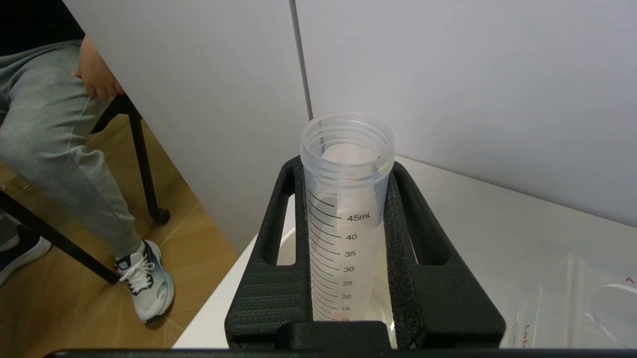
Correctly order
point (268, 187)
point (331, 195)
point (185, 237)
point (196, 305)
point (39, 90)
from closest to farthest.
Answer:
point (331, 195) → point (268, 187) → point (39, 90) → point (196, 305) → point (185, 237)

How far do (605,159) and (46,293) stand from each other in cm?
162.3

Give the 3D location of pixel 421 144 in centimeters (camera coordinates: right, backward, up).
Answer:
(10.4, -31.5, 3.1)

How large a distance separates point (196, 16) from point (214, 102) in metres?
0.142

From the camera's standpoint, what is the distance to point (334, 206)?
0.371 ft

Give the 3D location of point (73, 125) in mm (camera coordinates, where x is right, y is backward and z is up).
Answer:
(-603, -792, 127)

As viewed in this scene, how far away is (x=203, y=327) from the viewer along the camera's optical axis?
249 millimetres

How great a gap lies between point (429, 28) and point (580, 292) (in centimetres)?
20.6

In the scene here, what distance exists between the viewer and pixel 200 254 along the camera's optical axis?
1.185 m

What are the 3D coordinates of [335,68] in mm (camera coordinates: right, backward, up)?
(19, -303, 102)

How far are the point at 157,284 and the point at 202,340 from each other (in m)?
0.951

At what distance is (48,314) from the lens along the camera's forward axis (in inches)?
44.90

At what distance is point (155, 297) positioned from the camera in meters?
1.029

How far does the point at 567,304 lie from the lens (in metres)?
0.208

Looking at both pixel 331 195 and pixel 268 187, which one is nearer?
pixel 331 195

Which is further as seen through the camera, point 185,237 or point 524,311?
point 185,237

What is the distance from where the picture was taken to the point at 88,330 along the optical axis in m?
1.075

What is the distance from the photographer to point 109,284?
1.171m

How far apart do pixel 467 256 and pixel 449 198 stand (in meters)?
0.060

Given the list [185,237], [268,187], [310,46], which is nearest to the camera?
[310,46]

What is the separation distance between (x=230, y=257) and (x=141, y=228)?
1.428ft

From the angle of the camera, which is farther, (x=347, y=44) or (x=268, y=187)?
(x=268, y=187)

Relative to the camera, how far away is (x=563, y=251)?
0.811ft
